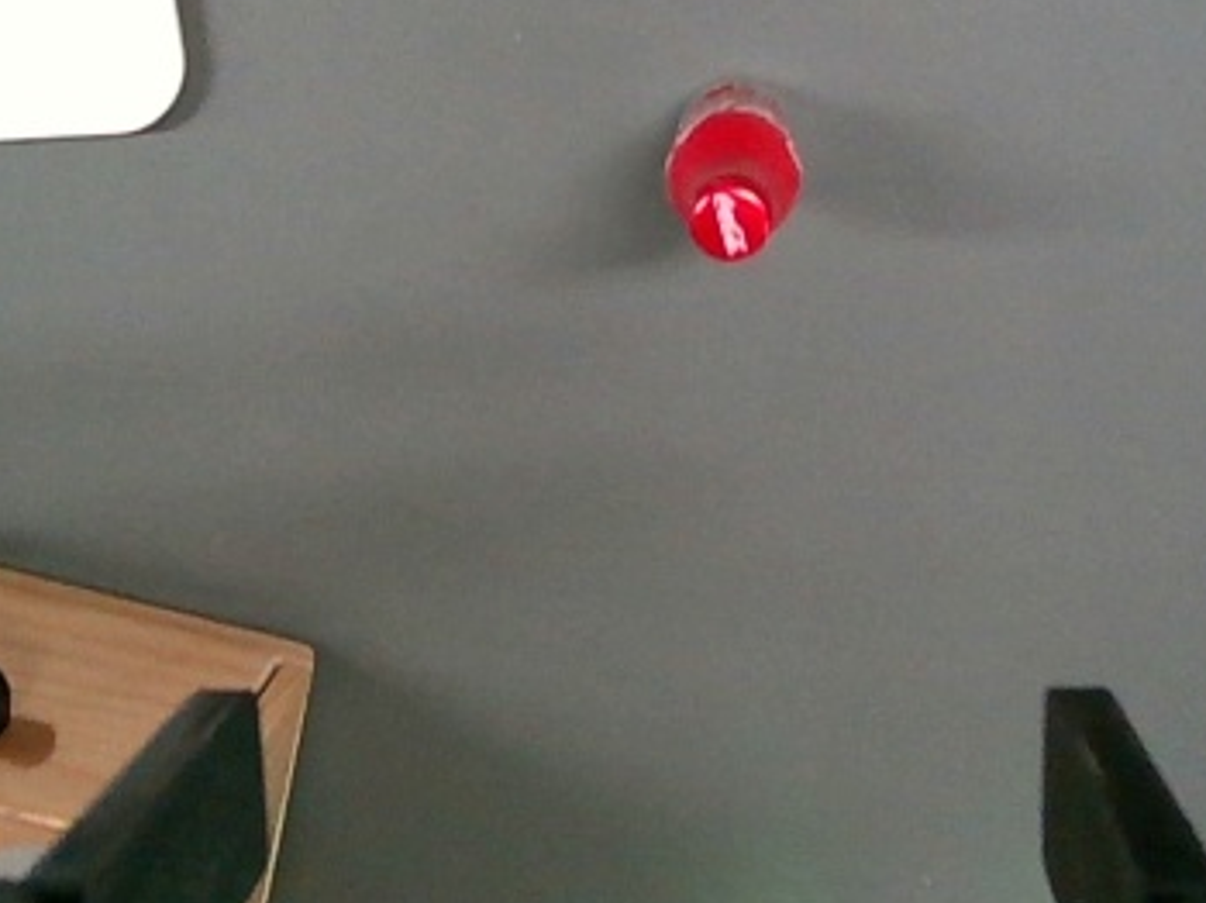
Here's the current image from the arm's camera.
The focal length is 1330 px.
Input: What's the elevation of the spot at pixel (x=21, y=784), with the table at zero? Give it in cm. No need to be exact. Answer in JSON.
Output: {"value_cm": 15}
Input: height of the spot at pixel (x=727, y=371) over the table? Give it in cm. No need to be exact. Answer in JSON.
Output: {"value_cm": 0}
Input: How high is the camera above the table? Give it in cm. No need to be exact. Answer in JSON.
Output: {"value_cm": 61}
